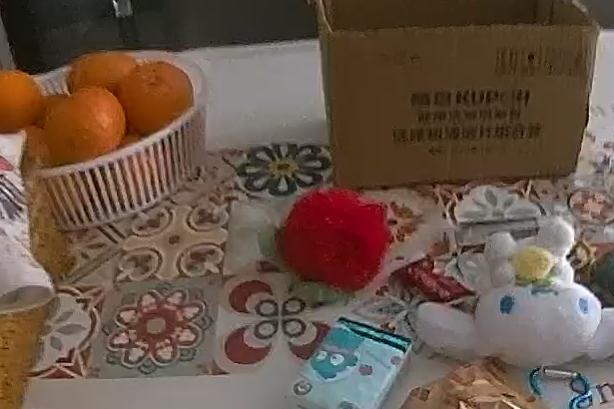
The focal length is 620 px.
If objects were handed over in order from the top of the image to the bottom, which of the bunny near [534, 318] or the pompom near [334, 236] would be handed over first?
the pompom

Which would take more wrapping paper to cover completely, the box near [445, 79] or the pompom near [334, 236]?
the box

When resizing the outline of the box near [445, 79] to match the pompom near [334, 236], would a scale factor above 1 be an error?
yes

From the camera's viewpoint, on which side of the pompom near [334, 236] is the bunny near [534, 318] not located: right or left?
left

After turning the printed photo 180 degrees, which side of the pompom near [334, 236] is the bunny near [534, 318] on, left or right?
left

